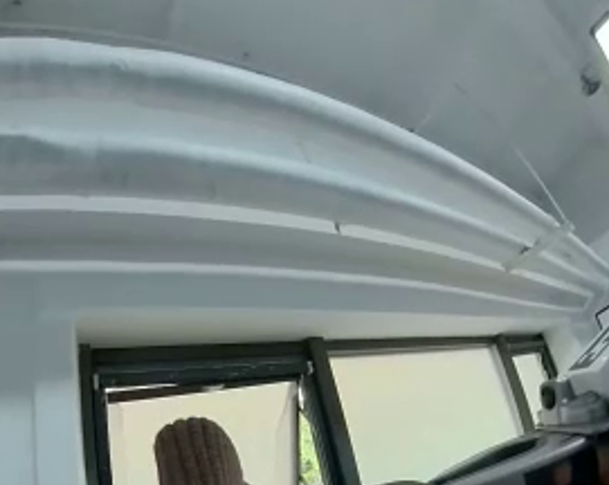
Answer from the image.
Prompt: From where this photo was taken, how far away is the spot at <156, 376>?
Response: 1.00 m from the camera.

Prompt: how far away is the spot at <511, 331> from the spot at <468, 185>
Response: I'd say 1.69 m.

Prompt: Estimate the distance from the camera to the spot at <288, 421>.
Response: Somewhere near 1.30 m.

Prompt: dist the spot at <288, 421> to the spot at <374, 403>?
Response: About 0.43 m.

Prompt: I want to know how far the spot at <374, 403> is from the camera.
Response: The spot at <374, 403> sits about 1.47 m away.

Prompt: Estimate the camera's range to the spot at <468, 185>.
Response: About 1.18 m from the camera.

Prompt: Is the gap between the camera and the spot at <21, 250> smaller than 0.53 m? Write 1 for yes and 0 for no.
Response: 0

